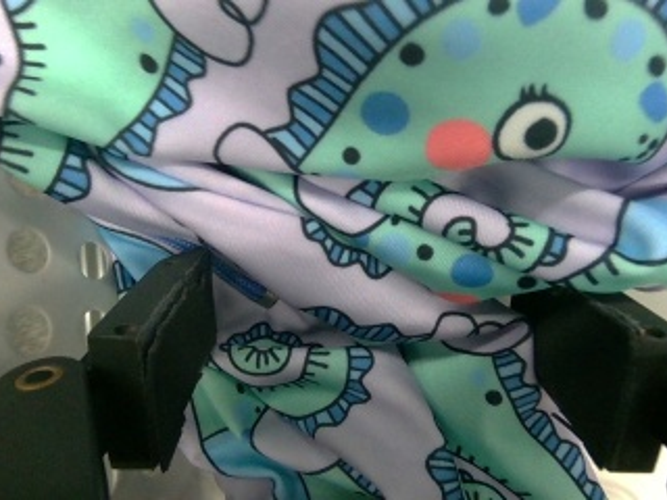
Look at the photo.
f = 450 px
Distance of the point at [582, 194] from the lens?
2.5 inches.
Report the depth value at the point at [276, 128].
2.5 inches.
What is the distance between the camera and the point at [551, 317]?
3.1 inches.
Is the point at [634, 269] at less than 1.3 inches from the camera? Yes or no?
No.
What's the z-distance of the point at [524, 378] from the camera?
3.3 inches.
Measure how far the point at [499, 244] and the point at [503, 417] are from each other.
1.6 inches.
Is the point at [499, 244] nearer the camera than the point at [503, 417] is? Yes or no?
Yes.
